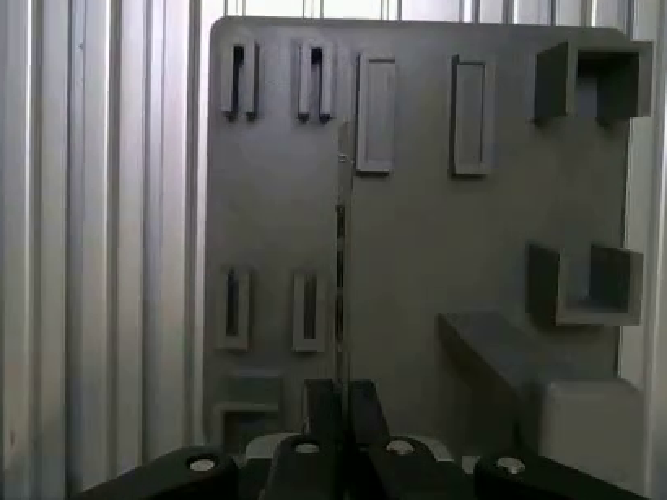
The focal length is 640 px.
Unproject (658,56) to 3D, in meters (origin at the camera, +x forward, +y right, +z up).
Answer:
(0.330, 0.165, 0.099)

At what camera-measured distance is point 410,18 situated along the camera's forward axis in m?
0.32

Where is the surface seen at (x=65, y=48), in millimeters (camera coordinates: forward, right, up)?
(306, -135, 101)

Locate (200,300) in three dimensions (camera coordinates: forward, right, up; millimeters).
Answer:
(324, -68, -25)

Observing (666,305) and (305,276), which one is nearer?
(305,276)

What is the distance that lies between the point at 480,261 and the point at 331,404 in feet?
0.66

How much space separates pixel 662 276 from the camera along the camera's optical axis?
0.34m

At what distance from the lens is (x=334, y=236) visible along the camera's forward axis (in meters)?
0.32

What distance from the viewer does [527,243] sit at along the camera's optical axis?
1.070 ft

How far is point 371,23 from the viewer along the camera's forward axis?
0.31m

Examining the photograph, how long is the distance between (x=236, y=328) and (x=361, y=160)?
10.0 cm

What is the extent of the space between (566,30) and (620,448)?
21.2 centimetres

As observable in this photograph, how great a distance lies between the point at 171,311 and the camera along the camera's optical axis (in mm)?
324

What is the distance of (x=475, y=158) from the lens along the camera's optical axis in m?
0.31

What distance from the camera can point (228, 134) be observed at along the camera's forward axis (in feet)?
1.02

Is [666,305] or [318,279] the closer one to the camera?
[318,279]

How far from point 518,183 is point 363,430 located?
22.7cm

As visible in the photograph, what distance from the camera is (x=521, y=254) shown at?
326 millimetres

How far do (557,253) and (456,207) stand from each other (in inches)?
2.11

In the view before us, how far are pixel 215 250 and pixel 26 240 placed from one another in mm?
96

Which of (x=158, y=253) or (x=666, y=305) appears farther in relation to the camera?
(x=666, y=305)
